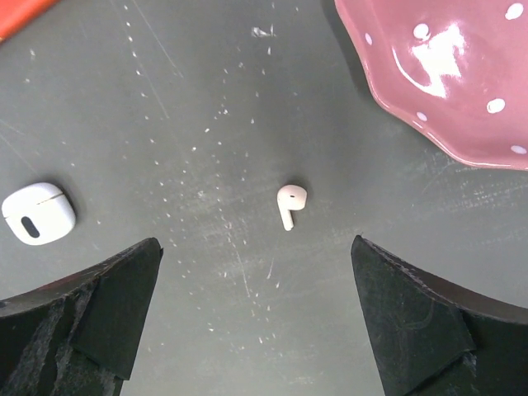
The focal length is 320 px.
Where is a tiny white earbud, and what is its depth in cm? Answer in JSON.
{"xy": [292, 195], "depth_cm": 19.3}
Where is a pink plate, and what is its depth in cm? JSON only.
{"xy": [444, 62], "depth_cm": 15.4}
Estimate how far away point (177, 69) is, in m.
0.197
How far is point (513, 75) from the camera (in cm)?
15.0
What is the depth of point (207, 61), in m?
0.191
